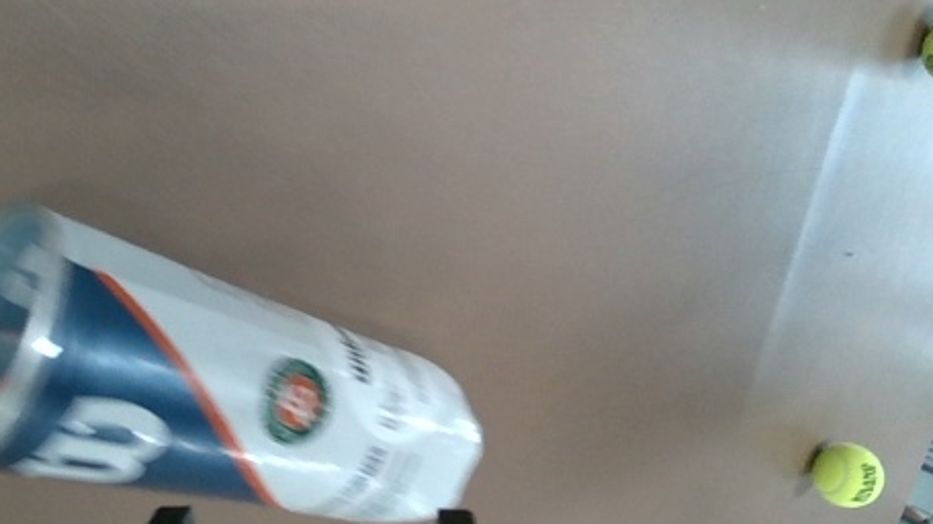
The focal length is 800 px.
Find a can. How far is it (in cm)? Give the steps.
Position in the image: (195, 398)
Edge pixels: (182, 493), (219, 281)
Span in pixels = sqrt((219 - 182)^2 + (493 - 281)^2) = 215 px
Actual span: about 6.8 cm
Distance = focal length * actual span / span in pixels = 800 * 6.8 / 215 = 25.3 cm
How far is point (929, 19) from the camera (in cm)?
69.8
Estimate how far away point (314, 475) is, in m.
0.277
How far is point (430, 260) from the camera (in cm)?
38.8
